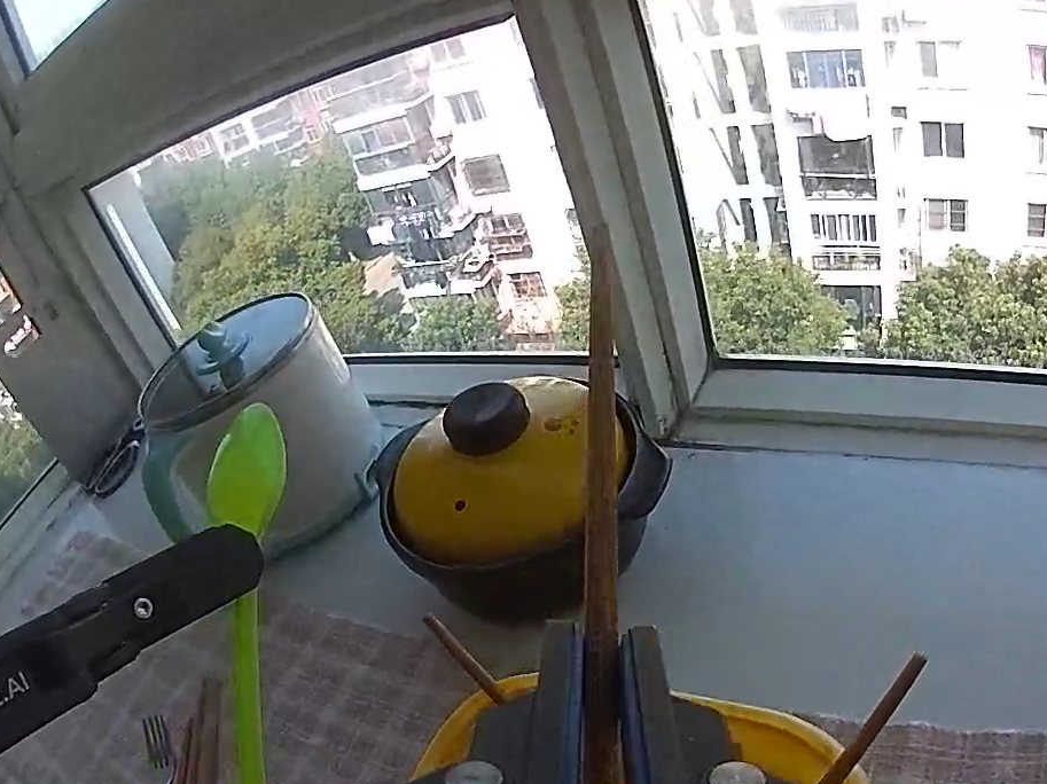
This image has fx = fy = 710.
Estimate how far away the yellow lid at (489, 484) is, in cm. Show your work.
True span ≈ 10.3 cm
Edges: (489, 383), (489, 563)
Span in pixels = 563 - 383 = 180 px
Depth = focal length × true span / span in pixels = 710 × 10.3 / 180 = 40.6 cm
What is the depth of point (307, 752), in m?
0.39
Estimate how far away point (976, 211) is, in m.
0.37
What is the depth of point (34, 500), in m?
0.70
